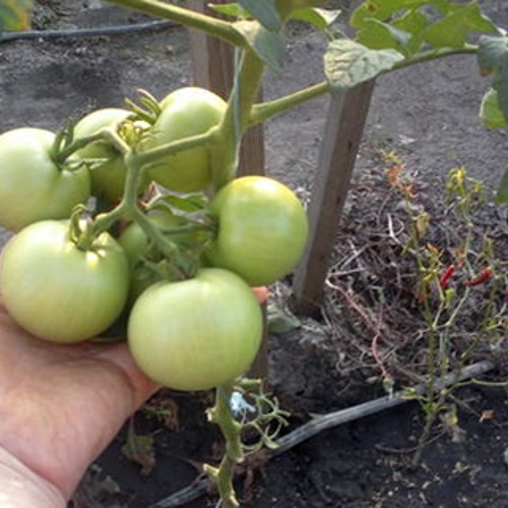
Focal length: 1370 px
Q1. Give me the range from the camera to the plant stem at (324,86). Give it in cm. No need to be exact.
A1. I'd say 65 cm.

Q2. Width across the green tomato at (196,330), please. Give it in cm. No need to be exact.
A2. 7 cm wide.

